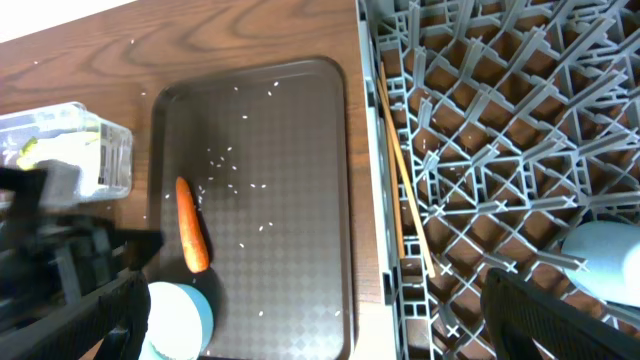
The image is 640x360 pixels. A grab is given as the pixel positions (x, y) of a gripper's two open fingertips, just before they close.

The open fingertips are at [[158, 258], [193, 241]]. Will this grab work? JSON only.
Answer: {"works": false, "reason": "finger_hits_object"}

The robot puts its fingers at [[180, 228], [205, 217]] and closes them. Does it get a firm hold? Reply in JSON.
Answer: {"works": true}

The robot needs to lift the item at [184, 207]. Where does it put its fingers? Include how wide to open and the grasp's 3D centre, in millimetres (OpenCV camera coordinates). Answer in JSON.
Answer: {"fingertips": [[173, 236], [215, 221]], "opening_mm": 71, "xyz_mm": [-174, 72, 459]}

